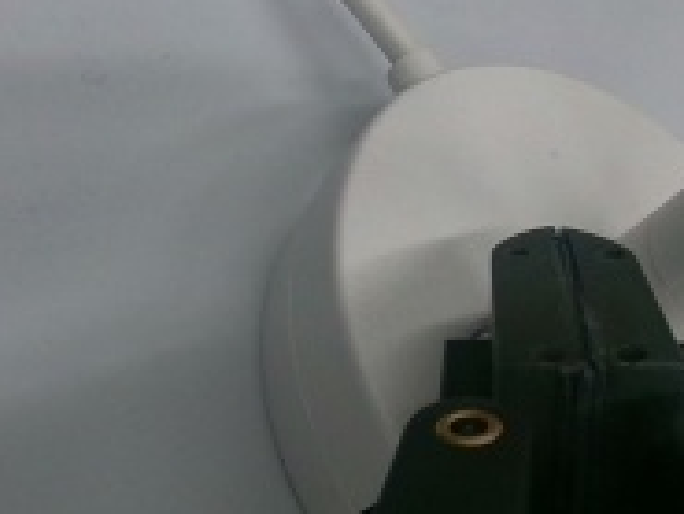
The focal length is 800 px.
Give me the range from the camera to pixel (271, 434). Use millimeters. No need to be exact.
Answer: 121 mm
Give me the range from the camera to pixel (190, 438). Use millimeters. No need to be exact.
Answer: 116 mm
Give me the range from the camera to pixel (153, 327). Use millimeters. No need to be exact.
Answer: 122 mm
Give me the range from the camera to pixel (249, 194). Use millimeters. No need to be exact.
Answer: 140 mm
Give me the range from the camera to pixel (482, 449). Use millimeters. No need to be exact.
Answer: 65 mm
Give me the range from the camera to pixel (456, 9). Use millimeters. No need to be exact.
Answer: 194 mm
Need depth of pixel (190, 179) from the camera. Use millimeters. No need to be exact.
Answer: 137 mm
